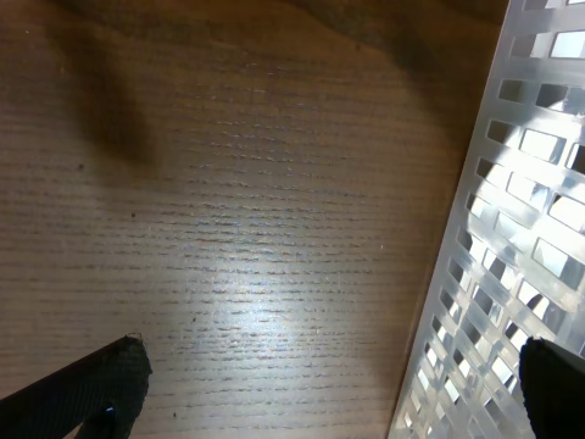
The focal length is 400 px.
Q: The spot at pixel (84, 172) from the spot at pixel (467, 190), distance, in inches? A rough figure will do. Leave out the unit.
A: 5
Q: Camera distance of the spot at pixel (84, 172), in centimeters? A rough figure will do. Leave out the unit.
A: 13
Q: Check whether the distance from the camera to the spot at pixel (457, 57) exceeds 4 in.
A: Yes
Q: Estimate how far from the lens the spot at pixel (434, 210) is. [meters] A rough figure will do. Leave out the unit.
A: 0.16
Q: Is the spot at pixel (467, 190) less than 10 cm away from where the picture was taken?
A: No
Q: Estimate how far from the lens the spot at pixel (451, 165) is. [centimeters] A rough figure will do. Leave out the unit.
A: 15
